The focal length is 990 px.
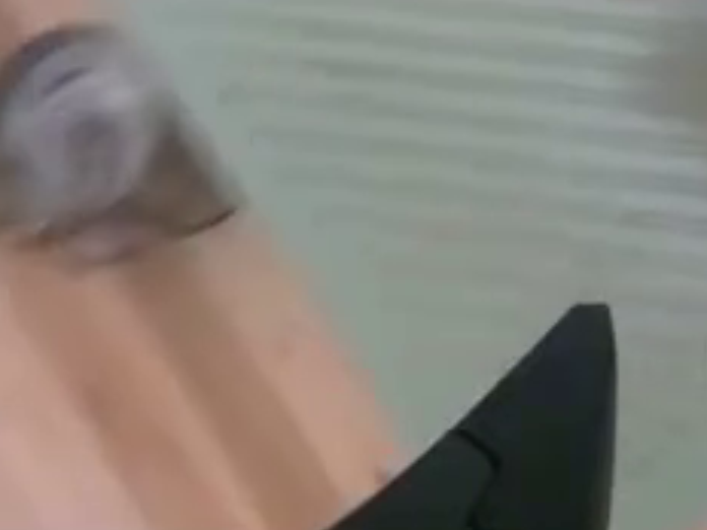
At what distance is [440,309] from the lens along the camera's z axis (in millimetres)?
294

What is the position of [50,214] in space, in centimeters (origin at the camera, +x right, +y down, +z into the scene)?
(-11.1, -2.0, 40.8)

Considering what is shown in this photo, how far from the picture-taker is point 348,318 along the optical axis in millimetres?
303

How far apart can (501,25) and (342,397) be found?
0.715ft

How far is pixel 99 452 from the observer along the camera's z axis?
49.6 centimetres

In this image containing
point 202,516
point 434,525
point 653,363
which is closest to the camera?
point 434,525

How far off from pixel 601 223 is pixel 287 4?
0.120 m

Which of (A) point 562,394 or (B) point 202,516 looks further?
(B) point 202,516

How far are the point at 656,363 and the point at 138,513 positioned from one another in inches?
11.47

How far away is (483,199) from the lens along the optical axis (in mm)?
292

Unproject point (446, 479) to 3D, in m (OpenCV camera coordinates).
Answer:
(0.007, 0.015, 0.069)

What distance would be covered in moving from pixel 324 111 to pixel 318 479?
20.9 centimetres

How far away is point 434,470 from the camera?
7.1cm

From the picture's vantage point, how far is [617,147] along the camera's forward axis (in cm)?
28.0

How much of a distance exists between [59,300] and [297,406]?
0.127m

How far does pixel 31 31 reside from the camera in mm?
521

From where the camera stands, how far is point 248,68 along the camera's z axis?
31.8 cm

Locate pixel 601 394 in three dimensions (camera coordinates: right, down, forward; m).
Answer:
(0.021, 0.011, 0.084)

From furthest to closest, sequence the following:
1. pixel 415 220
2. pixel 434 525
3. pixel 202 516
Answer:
pixel 202 516 > pixel 415 220 > pixel 434 525

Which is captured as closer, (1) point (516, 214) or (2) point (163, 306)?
(1) point (516, 214)

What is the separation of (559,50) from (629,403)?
106 millimetres

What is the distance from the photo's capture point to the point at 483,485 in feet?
0.221

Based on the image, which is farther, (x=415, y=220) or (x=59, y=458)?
(x=59, y=458)
